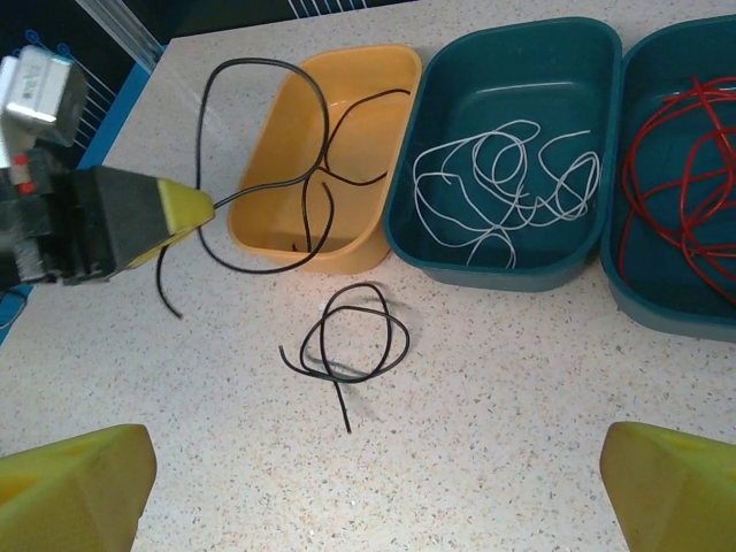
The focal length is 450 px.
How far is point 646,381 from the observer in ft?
1.028

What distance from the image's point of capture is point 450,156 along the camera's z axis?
0.445 m

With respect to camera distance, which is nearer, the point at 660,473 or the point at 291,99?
the point at 660,473

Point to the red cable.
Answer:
[679, 173]

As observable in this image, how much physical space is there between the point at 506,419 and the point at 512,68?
0.326 metres

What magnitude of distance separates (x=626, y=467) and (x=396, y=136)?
17.39 inches

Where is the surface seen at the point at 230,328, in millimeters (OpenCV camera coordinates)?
(-143, 49, 464)

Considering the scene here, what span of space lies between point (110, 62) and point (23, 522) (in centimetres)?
88.9

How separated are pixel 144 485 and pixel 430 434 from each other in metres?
0.287

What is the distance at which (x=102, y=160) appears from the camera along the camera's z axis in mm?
705

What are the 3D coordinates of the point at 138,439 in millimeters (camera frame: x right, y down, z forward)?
(-46, 32, 89)

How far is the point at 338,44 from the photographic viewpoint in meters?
0.590

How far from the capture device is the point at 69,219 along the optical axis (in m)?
0.247

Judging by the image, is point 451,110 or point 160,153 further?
point 160,153

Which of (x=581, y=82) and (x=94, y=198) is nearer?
(x=94, y=198)

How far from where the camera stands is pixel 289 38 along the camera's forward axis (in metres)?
0.634

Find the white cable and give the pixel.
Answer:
(506,185)

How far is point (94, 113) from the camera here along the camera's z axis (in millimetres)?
736

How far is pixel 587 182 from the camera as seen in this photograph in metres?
0.378
